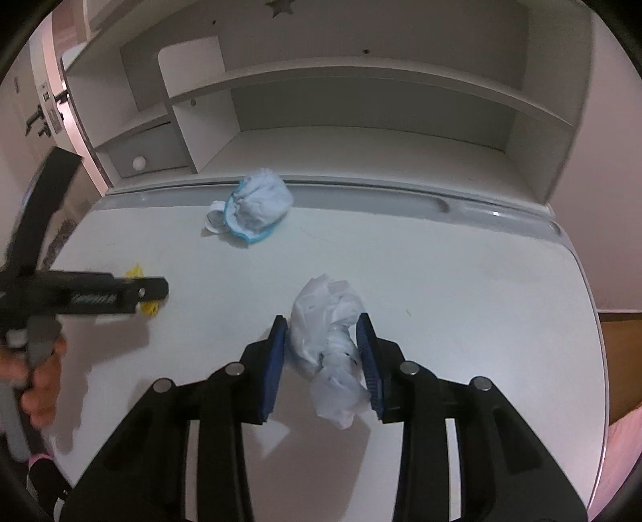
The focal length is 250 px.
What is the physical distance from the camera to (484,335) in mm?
143

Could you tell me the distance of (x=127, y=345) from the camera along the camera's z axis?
0.157 meters

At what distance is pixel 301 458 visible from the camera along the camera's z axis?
110 millimetres

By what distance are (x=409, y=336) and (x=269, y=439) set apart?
0.112 metres

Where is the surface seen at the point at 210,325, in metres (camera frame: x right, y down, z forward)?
(-0.083, 0.046, 0.168)

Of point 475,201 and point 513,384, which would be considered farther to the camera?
point 475,201

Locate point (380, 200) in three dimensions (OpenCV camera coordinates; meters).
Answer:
(0.058, -0.062, 0.234)

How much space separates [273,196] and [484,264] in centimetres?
19.2

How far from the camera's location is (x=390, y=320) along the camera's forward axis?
16.0cm

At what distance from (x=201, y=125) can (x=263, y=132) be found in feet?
0.378

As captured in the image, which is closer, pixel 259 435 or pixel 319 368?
pixel 319 368

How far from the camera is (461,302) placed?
0.161 m

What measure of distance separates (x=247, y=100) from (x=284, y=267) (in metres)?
0.328

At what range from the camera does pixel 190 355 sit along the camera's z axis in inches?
6.05

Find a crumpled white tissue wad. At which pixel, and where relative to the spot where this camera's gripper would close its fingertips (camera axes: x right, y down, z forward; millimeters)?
(327, 341), offset (1, -2, -25)

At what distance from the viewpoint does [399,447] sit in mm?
109

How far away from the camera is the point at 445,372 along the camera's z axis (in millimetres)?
133

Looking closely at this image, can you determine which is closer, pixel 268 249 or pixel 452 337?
pixel 452 337

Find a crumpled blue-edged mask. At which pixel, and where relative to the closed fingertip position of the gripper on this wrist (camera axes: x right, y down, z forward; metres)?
(257, 211), offset (-0.054, -0.080, 0.065)
